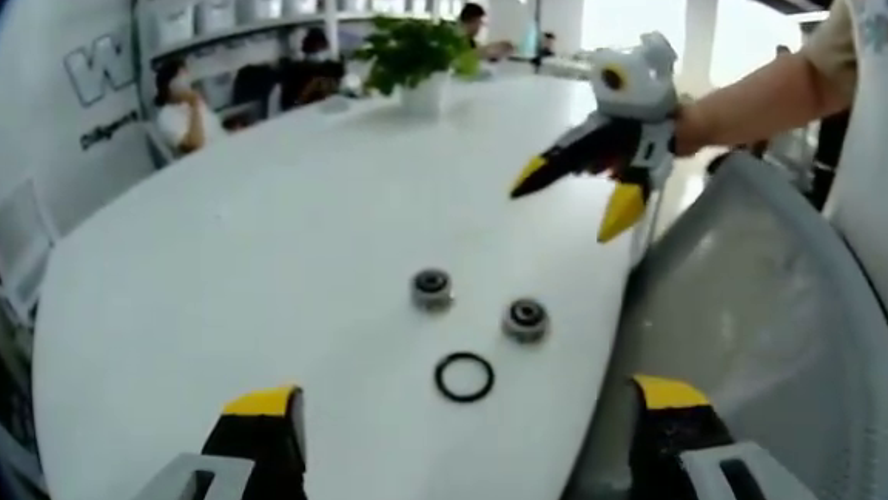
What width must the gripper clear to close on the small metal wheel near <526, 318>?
That'd be about 3.9 centimeters.
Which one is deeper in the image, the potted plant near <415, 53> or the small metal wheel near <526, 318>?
The potted plant is the more distant one.
